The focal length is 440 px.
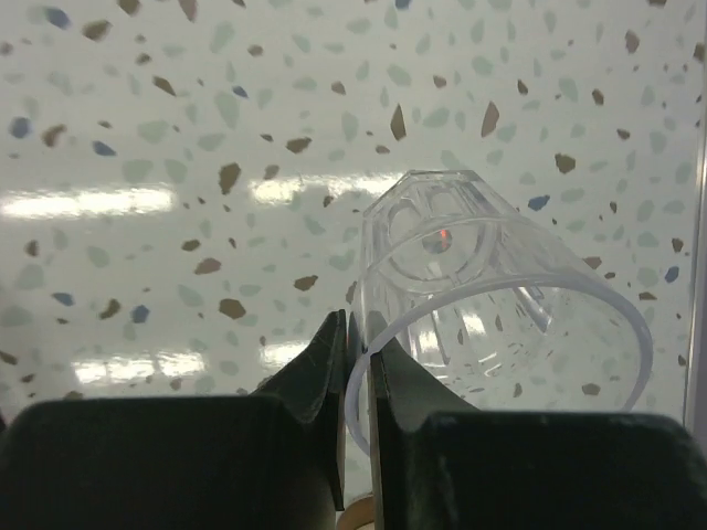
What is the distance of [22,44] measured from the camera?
0.30 m

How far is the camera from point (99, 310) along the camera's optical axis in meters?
0.34

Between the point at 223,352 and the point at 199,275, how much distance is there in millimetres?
66

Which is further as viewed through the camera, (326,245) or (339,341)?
(326,245)

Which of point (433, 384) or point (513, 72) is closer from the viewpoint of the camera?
point (433, 384)

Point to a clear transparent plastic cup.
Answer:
[475,276]

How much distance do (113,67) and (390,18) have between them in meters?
0.21

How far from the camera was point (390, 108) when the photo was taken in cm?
33.6

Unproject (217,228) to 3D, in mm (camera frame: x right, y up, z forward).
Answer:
(-112, 34, 336)

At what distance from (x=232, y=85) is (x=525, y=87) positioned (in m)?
0.23

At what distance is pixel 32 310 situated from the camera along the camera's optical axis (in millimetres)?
330

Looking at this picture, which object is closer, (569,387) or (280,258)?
(280,258)

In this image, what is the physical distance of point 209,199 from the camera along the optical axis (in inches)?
13.06

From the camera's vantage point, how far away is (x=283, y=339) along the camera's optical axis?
35.5 centimetres

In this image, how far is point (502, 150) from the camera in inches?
13.83

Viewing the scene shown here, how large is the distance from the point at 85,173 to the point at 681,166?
48.3 centimetres

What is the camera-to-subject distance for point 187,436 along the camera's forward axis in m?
0.03

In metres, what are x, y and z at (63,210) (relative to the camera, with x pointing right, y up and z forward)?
(-0.223, 0.046, 0.321)
